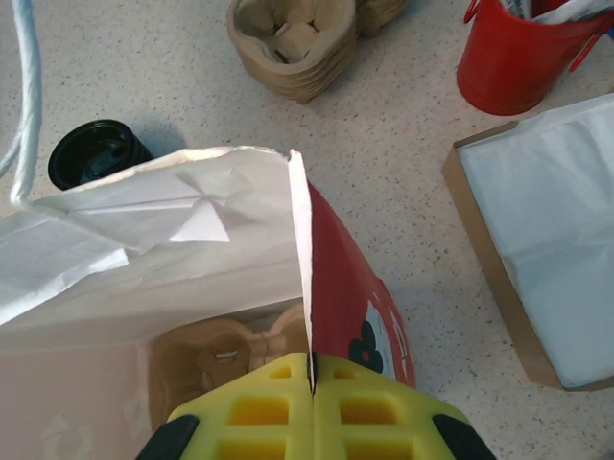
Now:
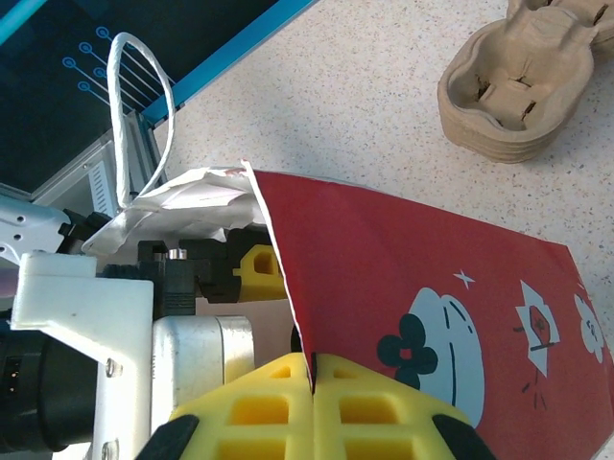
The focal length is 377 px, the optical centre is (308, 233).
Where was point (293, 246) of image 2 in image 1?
moved
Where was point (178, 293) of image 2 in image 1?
moved
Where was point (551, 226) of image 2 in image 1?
[320, 164]
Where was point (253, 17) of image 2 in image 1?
out of view
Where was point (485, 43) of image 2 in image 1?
out of view
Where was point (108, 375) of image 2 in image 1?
out of view
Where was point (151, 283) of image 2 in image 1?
moved
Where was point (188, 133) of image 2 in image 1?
out of view
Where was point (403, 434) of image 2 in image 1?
on the gripper
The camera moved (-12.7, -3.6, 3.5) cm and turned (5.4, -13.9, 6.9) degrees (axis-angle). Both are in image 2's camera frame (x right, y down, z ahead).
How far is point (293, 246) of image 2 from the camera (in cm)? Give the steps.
In image 1: it moved, so can't triangulate
Estimated depth ≈ 10.1 cm
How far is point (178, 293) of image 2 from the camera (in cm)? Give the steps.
In image 1: it moved, so can't triangulate
Estimated depth ≈ 9.6 cm
